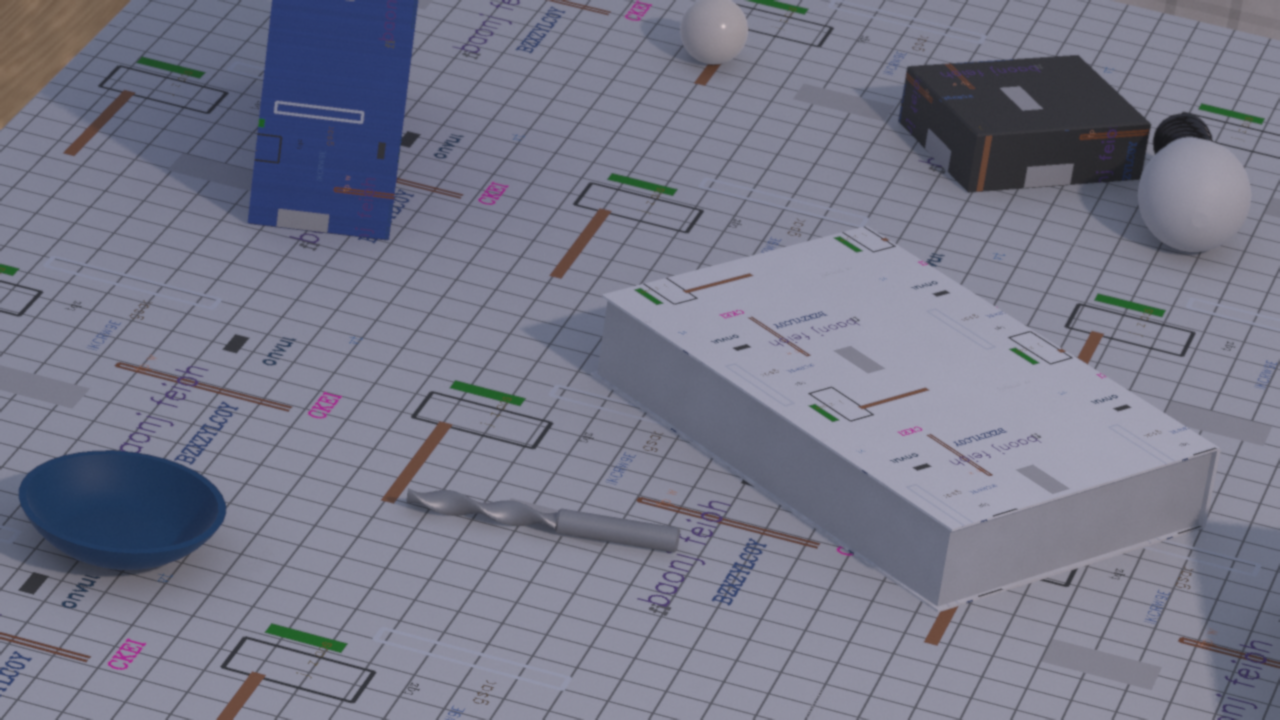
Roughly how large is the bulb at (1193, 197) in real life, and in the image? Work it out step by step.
True span ≈ 4.9 cm
Edge pixels: (1178, 249), (1211, 137)
Apparent span = √((1211 - 1178)² + (249 - 137)²) = 117 px
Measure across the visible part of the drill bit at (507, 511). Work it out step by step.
True span ≈ 10.2 cm
Edge pixels: (407, 495), (678, 540)
Apparent span = √((678 - 407)² + (540 - 495)²) = 275 px
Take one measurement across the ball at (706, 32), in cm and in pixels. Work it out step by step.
True span ≈ 2.9 cm
Edge pixels: (680, 32), (747, 32)
Apparent span = 747 - 680 = 67 px
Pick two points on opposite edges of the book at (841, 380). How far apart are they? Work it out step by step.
True span ≈ 21.5 cm
Edge pixels: (675, 276), (1118, 554)
Apparent span = √((1118 - 675)² + (554 - 276)²) = 523 px
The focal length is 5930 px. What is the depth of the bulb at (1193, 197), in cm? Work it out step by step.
Depth = focal length · true span / apparent span = 5930 · 4.9 / 117 = 248.4 cm
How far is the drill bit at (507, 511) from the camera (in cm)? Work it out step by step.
Depth = focal length · true span / apparent span = 5930 · 10.2 / 275 = 219.9 cm
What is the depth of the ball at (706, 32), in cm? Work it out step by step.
Depth = focal length · true span / apparent span = 5930 · 2.9 / 67 = 256.7 cm
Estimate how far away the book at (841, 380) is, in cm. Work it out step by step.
Depth = focal length · true span / apparent span = 5930 · 21.5 / 523 = 243.8 cm
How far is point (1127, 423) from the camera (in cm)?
227.8
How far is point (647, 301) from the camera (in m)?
2.32
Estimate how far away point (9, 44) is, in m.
4.65
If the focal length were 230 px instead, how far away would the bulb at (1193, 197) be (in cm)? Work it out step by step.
Depth = focal length · true span / apparent span = 230 · 4.9 / 117 = 9.6 cm
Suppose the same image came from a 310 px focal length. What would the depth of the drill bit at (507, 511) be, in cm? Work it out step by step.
Depth = focal length · true span / apparent span = 310 · 10.2 / 275 = 11.5 cm
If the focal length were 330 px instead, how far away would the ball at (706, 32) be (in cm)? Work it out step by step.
Depth = focal length · true span / apparent span = 330 · 2.9 / 67 = 14.3 cm
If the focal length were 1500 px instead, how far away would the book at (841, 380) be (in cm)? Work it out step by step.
Depth = focal length · true span / apparent span = 1500 · 21.5 / 523 = 61.7 cm
